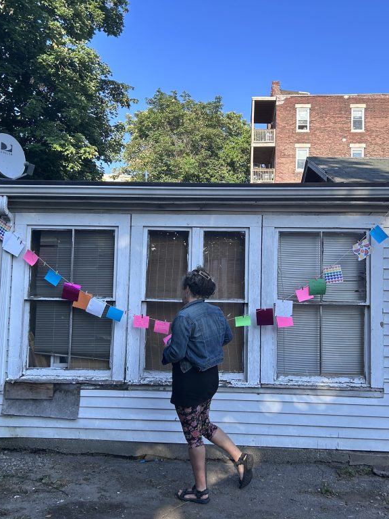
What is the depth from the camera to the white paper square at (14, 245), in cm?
454.3
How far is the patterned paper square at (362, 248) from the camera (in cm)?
444.9
